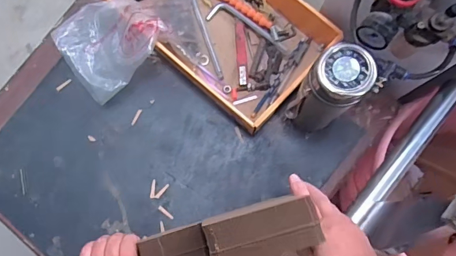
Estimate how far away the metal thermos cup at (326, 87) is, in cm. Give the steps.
Edges: (292, 124), (367, 50)
Actual span ≈ 15.0 cm
Span in the image = sqrt((367 - 292)^2 + (124 - 50)^2) = 105 px
Focal length ≈ 390 px
Distance from the camera = focal length * actual span / span in the image = 390 * 15.0 / 105 = 55.7 cm
